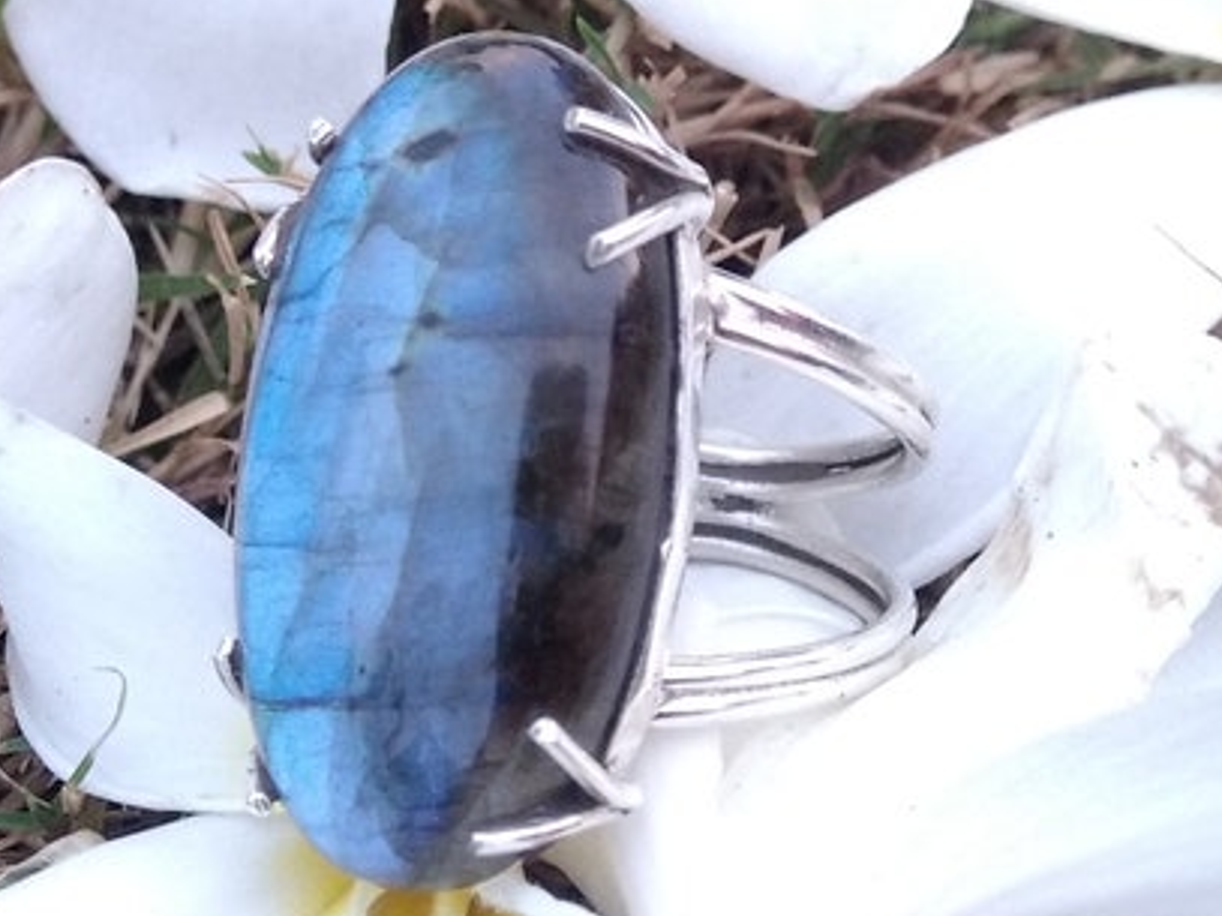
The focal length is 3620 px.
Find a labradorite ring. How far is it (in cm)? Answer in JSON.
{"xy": [517, 470], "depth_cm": 15.6}
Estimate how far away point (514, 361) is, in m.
0.157
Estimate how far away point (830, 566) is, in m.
0.173
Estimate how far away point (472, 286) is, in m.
0.159
